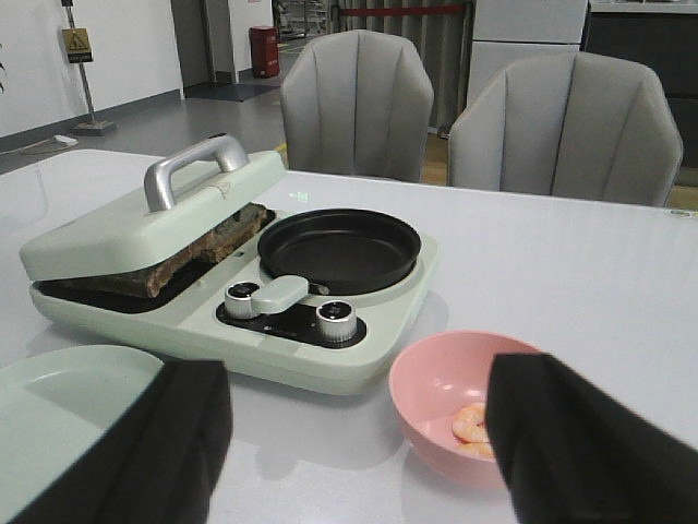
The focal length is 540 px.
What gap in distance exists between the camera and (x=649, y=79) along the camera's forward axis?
1.145 metres

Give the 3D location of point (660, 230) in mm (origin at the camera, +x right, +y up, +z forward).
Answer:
(429, 25, 740)

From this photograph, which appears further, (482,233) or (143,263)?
(482,233)

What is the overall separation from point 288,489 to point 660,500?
0.347m

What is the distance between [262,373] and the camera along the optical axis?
1.418 ft

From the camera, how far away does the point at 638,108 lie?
113.5cm

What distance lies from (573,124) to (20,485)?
1222 mm

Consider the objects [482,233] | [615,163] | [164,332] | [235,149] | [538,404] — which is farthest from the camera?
[615,163]

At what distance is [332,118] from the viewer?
1791mm

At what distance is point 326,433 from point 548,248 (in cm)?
41.8

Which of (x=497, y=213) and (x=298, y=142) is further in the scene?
(x=298, y=142)

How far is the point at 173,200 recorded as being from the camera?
467 mm

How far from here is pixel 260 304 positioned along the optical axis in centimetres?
40.0

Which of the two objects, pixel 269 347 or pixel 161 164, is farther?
pixel 161 164

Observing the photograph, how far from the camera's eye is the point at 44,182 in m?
0.933

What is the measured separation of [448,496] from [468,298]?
25.7 cm

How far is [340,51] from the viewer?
1.758 metres

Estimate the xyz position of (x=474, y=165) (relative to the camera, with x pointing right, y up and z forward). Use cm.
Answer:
(30.1, 19.6, 125.7)

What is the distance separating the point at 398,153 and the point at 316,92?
1.093ft

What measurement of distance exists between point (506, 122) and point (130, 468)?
1300 mm

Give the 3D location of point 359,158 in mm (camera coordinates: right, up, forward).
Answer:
(46, 313, 1853)

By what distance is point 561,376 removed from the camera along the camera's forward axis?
0.092 metres

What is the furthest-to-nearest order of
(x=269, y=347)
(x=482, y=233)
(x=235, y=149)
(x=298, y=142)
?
(x=298, y=142)
(x=482, y=233)
(x=235, y=149)
(x=269, y=347)
